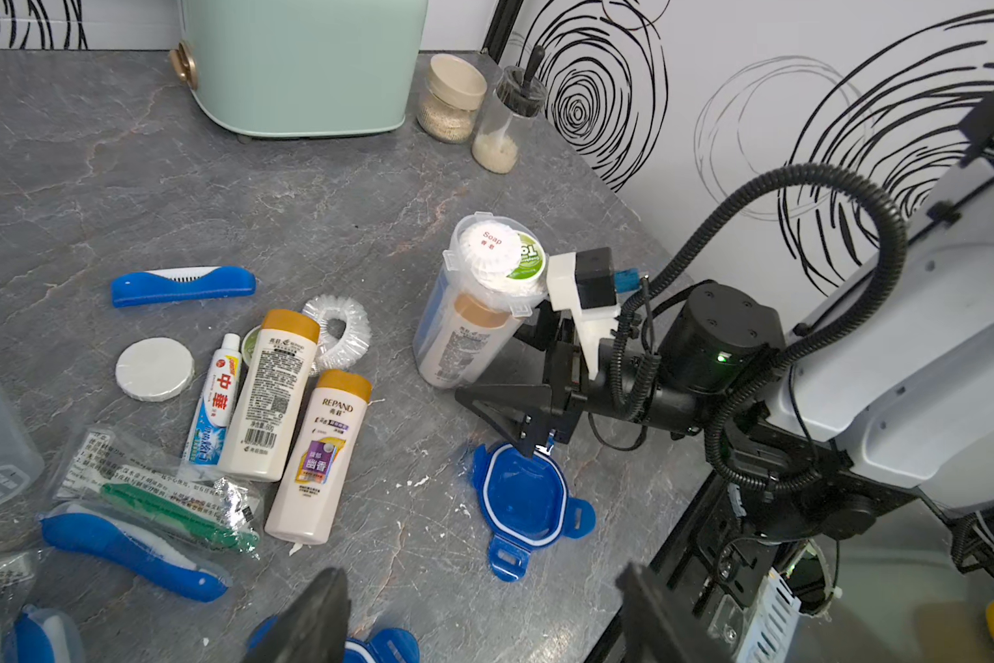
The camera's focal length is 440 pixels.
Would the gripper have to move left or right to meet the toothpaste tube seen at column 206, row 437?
left
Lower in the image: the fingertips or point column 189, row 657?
point column 189, row 657
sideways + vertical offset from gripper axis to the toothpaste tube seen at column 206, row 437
left 0.191 meters, down 0.108 meters
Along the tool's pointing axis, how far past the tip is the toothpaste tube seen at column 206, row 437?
0.178 meters
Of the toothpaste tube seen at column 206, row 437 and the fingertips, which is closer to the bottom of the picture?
the fingertips
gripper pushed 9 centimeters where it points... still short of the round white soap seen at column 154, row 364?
yes
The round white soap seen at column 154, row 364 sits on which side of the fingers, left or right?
left
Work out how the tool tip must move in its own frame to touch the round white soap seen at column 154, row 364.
left 0.234 meters, down 0.070 meters, forward 0.207 meters
